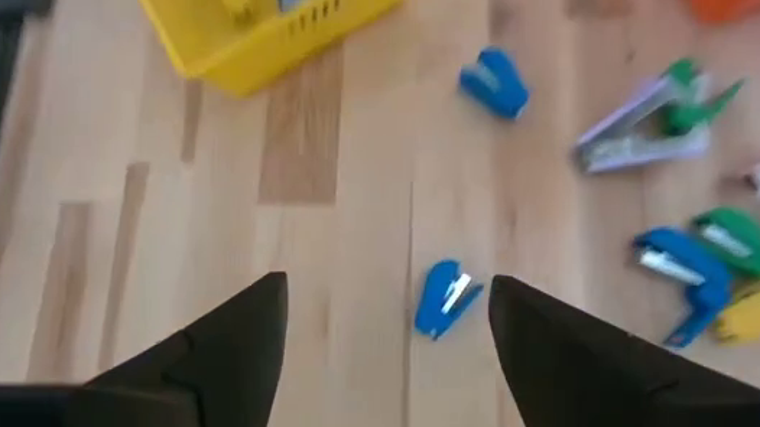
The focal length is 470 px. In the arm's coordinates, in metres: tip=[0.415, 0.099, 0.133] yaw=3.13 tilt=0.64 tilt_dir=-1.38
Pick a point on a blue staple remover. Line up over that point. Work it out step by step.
Blue staple remover: at (674, 256)
Going straight down, the gripper lands at: (405, 318)
Offset right in the picture ≈ 0.129 m
Offset up in the picture ≈ 0.028 m
Picture right, in the arm's axes = (cos(yaw), sin(yaw)) = (cos(3.13), sin(3.13)) = (-1.000, 0.012)
Picture up, in the arm's axes = (-sin(yaw), cos(yaw)) = (-0.012, -1.000)
Move = offset right × picture right + offset up × picture up = 0.129 × (-1.000, 0.012) + 0.028 × (-0.012, -1.000) = (-0.129, -0.026) m
New position = tip + move = (0.415, 0.099) + (-0.129, -0.026) = (0.286, 0.073) m
Distance to move = √((-0.129)² + (-0.026)²) = 0.132 m
Lined up before moving (within 0.02 m)? 0.132 ≥ 0.02, so no
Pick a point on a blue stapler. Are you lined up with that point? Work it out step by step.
Blue stapler: at (450, 292)
Going straight down, the gripper lands at: (405, 318)
Offset right in the picture ≈ 0.023 m
Offset up in the picture ≈ 0.012 m
Picture right, in the arm's axes = (cos(yaw), sin(yaw)) = (cos(3.13), sin(3.13)) = (-1.000, 0.012)
Picture up, in the arm's axes = (-sin(yaw), cos(yaw)) = (-0.012, -1.000)
Move = offset right × picture right + offset up × picture up = 0.023 × (-1.000, 0.012) + 0.012 × (-0.012, -1.000) = (-0.023, -0.012) m
New position = tip + move = (0.415, 0.099) + (-0.023, -0.012) = (0.392, 0.087) m
Distance to move = √((-0.023)² + (-0.012)²) = 0.026 m
Lined up (within 0.02 m)? 0.026 ≥ 0.02, so no
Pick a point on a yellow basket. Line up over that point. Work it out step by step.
Yellow basket: at (224, 51)
Going straight down, the gripper lands at: (405, 318)
Offset right in the picture ≈ -0.086 m
Offset up in the picture ≈ 0.131 m
Picture right, in the arm's axes = (cos(yaw), sin(yaw)) = (cos(3.13), sin(3.13)) = (-1.000, 0.012)
Picture up, in the arm's axes = (-sin(yaw), cos(yaw)) = (-0.012, -1.000)
Move = offset right × picture right + offset up × picture up = -0.086 × (-1.000, 0.012) + 0.131 × (-0.012, -1.000) = (0.084, -0.132) m
New position = tip + move = (0.415, 0.099) + (0.084, -0.132) = (0.499, -0.033) m
Distance to move = √(0.084² + (-0.132)²) = 0.156 m
Lined up before moving (within 0.02 m)? 0.156 ≥ 0.02, so no
